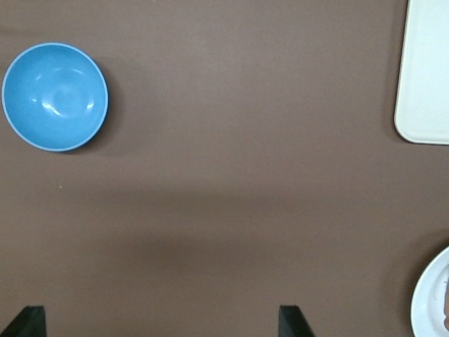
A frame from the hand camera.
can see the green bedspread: No
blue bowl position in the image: (55, 97)
